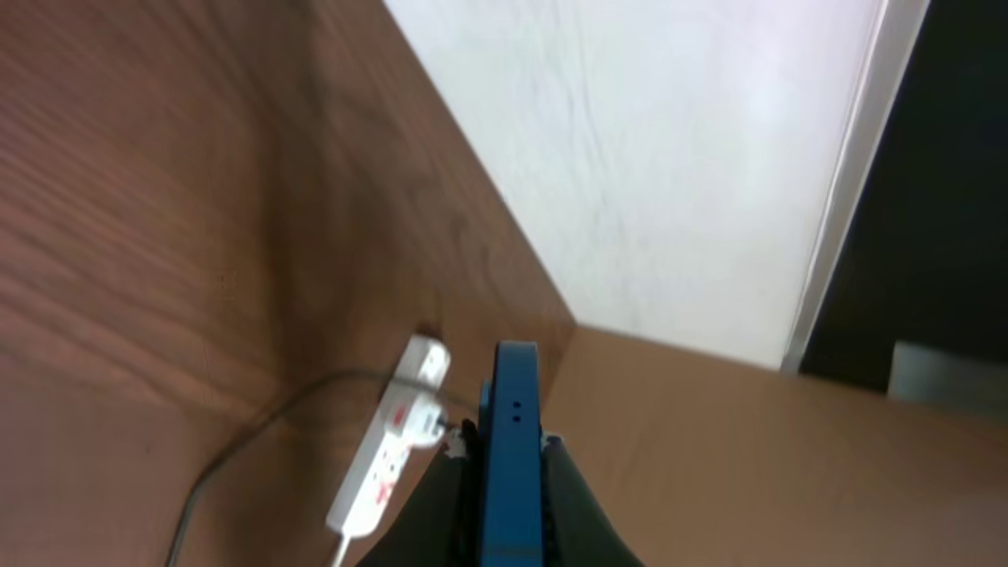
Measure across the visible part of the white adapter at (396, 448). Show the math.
Real size ≈ 20.8 cm
Opposite edges: (354, 537), (445, 346)
Size in pixels = √((445 - 354)² + (537 - 346)²) = 212 px
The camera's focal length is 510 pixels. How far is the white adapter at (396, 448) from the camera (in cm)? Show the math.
Depth = focal length · real size / size in pixels = 510 · 20.8 / 212 = 50.0 cm
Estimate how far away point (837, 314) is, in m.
0.69
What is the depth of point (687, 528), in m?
0.73
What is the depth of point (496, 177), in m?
0.62
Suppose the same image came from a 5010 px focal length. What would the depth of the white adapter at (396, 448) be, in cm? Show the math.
Depth = focal length · real size / size in pixels = 5010 · 20.8 / 212 = 491.5 cm
